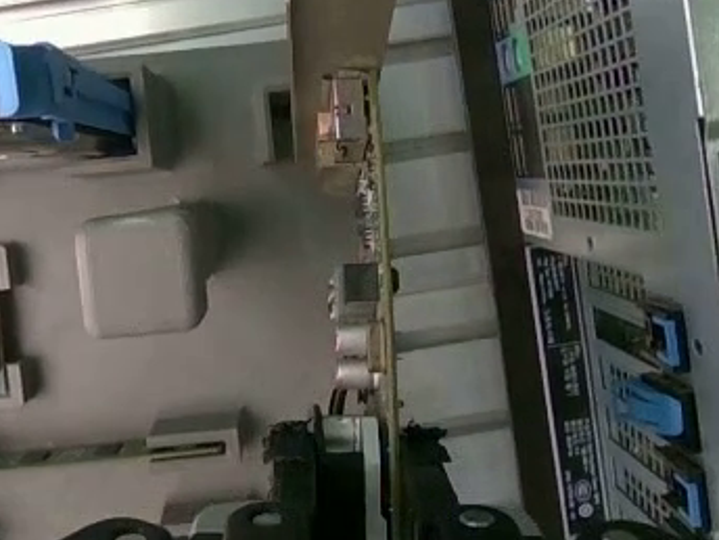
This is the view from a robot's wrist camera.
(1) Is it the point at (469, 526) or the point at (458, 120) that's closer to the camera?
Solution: point at (469, 526)
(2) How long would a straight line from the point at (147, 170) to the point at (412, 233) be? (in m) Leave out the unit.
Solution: 0.112
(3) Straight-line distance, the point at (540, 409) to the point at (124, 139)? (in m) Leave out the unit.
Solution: 0.196
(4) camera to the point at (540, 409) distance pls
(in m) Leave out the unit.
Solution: 0.344
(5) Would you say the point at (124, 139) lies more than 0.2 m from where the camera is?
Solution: Yes.
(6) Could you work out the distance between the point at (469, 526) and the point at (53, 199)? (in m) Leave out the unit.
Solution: 0.267
